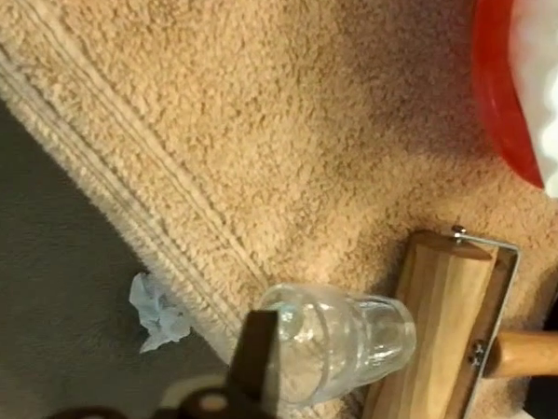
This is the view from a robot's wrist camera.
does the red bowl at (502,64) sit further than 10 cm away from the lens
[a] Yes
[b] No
a
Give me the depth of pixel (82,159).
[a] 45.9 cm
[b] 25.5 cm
b
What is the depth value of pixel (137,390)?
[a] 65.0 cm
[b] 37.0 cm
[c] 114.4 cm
c
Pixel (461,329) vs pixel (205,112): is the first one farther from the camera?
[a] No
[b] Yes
b
